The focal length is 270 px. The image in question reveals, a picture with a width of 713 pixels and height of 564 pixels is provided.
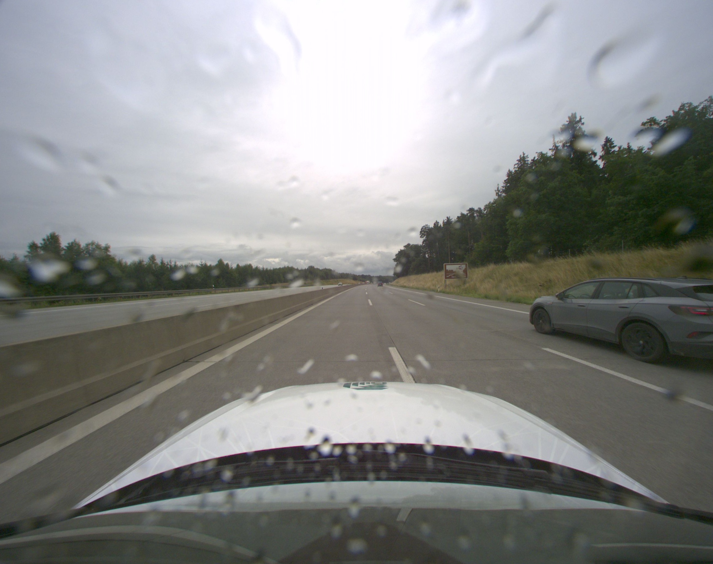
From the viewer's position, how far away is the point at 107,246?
59.1 metres

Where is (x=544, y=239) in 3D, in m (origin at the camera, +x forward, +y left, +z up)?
(40.31, -27.60, 6.07)

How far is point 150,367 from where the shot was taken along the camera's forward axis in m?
4.40

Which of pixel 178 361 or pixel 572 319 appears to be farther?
pixel 572 319

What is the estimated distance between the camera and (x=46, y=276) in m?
46.2

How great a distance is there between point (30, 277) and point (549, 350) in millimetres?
71069

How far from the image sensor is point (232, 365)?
4.93 meters

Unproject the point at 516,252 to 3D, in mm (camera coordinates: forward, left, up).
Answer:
(50267, -29183, 5267)

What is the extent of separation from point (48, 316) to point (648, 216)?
40281 millimetres

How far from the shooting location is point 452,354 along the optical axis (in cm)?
557

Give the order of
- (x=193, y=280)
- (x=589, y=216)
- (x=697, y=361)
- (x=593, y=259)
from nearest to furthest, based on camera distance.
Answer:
(x=697, y=361) < (x=593, y=259) < (x=589, y=216) < (x=193, y=280)

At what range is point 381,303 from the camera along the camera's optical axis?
19.1 metres

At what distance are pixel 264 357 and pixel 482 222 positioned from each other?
213 feet

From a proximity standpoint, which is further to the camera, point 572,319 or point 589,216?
point 589,216

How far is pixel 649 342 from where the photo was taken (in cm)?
493

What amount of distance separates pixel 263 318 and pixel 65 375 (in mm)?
6420

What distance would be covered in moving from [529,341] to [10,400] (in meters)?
8.76

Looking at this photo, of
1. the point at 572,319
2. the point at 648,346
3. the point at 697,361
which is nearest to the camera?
the point at 697,361

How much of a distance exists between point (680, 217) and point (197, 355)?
31.8 m

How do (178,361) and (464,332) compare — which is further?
(464,332)

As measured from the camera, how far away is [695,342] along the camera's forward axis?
4248 mm

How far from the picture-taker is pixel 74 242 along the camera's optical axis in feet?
165

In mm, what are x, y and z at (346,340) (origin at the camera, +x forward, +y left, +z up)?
(7011, 402, -1561)
